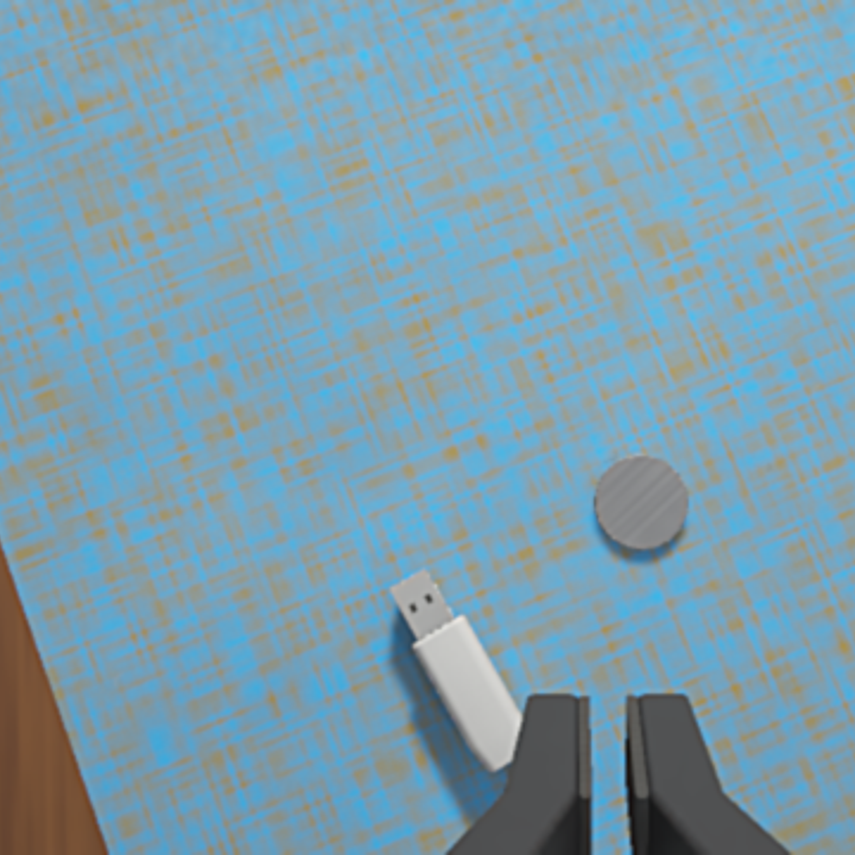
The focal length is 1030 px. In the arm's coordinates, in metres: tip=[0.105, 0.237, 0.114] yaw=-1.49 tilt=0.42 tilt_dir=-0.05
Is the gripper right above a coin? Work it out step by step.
Coin: at (640, 502)
Where the gripper would land: (578, 688)
Offset right in the image ≈ 0.013 m
Offset up in the image ≈ 0.039 m
Image right, in the arm's axes = (cos(yaw), sin(yaw)) = (cos(-1.49), sin(-1.49)) = (0.081, -0.997)
Image up, in the arm's axes = (-sin(yaw), cos(yaw)) = (0.997, 0.081)
Move = offset right * image right + offset up * image up = 0.013 * (0.081, -0.997) + 0.039 * (0.997, 0.081) = (0.040, -0.010) m
Target = tip + move = (0.105, 0.237) + (0.040, -0.010) = (0.145, 0.227) m
Distance to move = sqrt(0.040^2 + (-0.010)^2) = 0.041 m
Lined up (within 0.02 m)? 0.041 >= 0.02, so no
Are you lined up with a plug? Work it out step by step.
Plug: at (459, 673)
Where the gripper would land: (578, 688)
Offset right in the image ≈ -0.025 m
Offset up in the image ≈ 0.005 m
Image right, in the arm's axes = (cos(yaw), sin(yaw)) = (cos(-1.49), sin(-1.49)) = (0.081, -0.997)
Image up, in the arm's axes = (-sin(yaw), cos(yaw)) = (0.997, 0.081)
Move = offset right * image right + offset up * image up = -0.025 * (0.081, -0.997) + 0.005 * (0.997, 0.081) = (0.003, 0.025) m
Target = tip + move = (0.105, 0.237) + (0.003, 0.025) = (0.108, 0.262) m
Distance to move = sqrt(0.003^2 + 0.025^2) = 0.025 m
Lined up (within 0.02 m)? 0.025 >= 0.02, so no
